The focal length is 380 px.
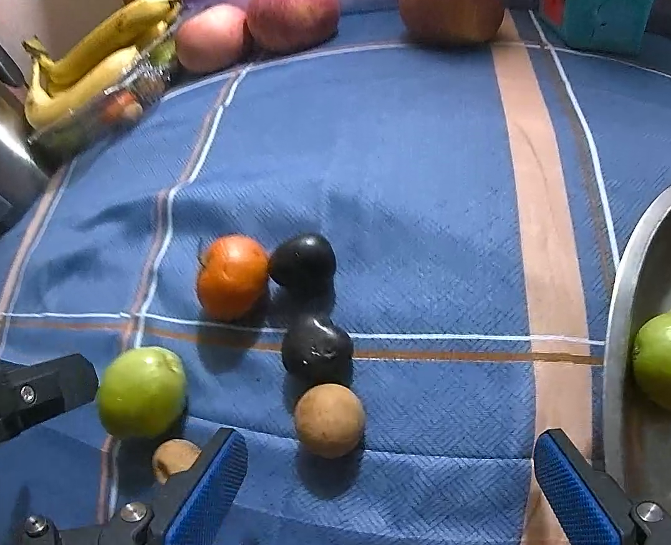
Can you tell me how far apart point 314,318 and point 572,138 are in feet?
0.538

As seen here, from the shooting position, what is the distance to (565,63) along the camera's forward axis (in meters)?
0.206

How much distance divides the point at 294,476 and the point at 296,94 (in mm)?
235

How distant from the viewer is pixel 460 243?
0.520 ft

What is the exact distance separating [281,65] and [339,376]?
256mm

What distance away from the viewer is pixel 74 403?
0.349 ft

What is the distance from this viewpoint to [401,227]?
171 millimetres

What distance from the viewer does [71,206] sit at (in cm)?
29.1

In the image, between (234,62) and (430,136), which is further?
(234,62)

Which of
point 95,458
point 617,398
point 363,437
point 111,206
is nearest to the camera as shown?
point 617,398

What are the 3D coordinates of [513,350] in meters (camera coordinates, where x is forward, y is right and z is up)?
(0.134, 0.068, -0.029)

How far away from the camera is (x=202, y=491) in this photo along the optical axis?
0.079 meters

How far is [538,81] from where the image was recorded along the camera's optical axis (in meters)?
0.199

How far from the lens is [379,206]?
179 millimetres

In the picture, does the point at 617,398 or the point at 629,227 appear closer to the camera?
the point at 617,398

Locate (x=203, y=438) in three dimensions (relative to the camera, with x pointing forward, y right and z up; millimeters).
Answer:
(154, -62, -72)

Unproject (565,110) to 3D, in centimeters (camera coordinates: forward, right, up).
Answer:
(18.2, 12.9, 10.1)

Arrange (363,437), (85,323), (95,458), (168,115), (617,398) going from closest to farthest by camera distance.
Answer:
(617,398)
(363,437)
(95,458)
(85,323)
(168,115)

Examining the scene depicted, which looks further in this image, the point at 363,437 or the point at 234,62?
the point at 234,62

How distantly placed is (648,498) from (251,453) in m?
0.164

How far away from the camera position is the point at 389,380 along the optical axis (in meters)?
0.144

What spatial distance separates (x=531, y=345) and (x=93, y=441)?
0.752 ft

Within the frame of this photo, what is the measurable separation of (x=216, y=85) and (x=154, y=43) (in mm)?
89
